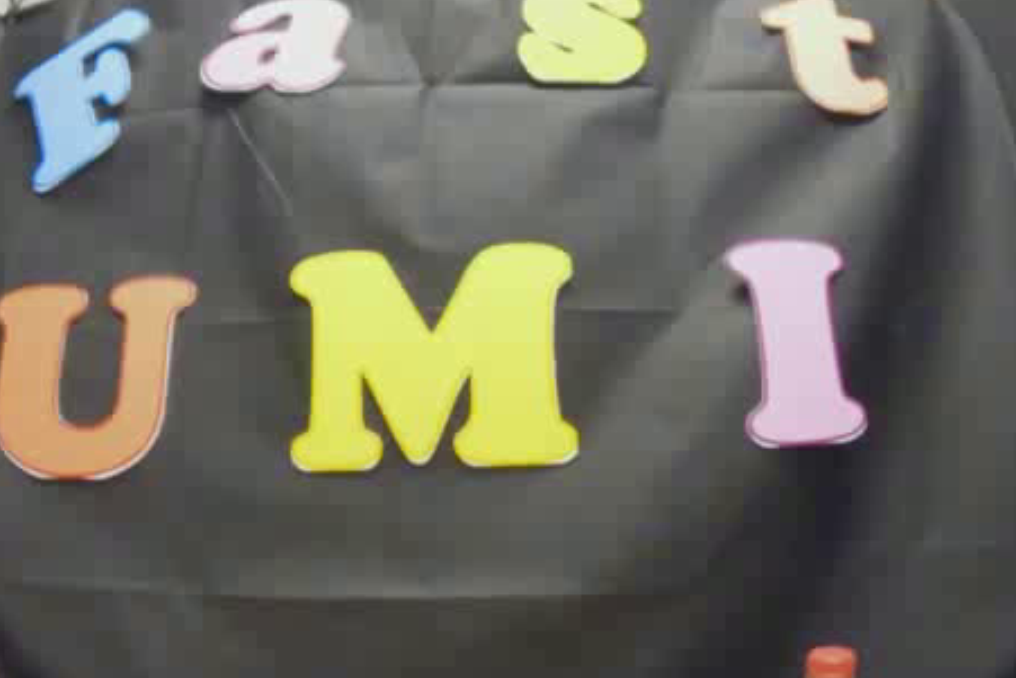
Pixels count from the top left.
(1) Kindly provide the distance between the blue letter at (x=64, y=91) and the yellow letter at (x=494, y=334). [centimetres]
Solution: 88.8
